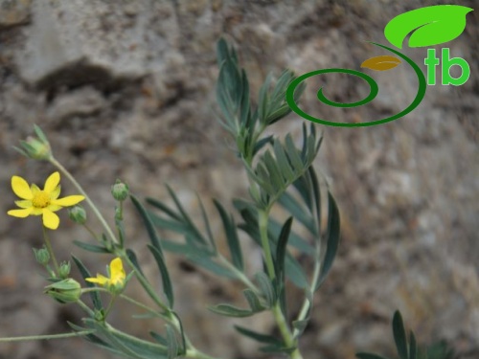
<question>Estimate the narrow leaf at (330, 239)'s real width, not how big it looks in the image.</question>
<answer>About 0.3 centimetres</answer>
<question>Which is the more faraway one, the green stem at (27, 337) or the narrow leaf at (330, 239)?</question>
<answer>The narrow leaf</answer>
